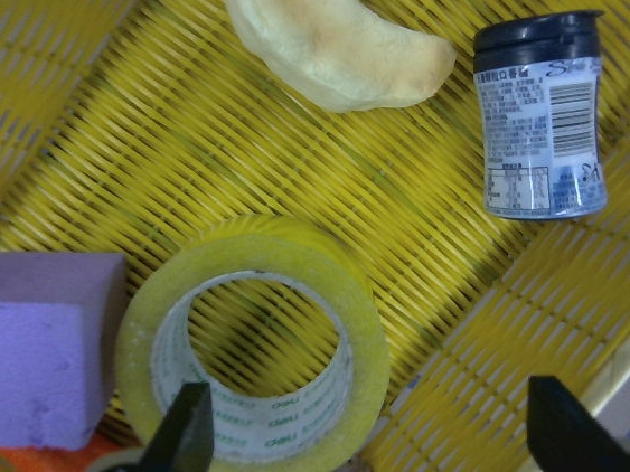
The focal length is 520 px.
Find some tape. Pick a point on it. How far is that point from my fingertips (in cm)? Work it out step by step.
Where the fingertips would meet: pixel (366, 392), depth ≈ 16.0 cm
Tape: pixel (311, 427), depth ≈ 23.1 cm
Ahead = object depth - fingertip depth = 23.1 - 16.0 = 7.1 cm
Right of the fingertips ≈ -1.9 cm
Down from the fingertips ≈ 4.1 cm
Total distance = √(ahead² + right² + down²) = √(7.1² + (-1.9)² + 4.1²) = 8.4 cm
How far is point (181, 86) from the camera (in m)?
0.244
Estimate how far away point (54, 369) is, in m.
0.187
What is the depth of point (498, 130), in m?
0.214
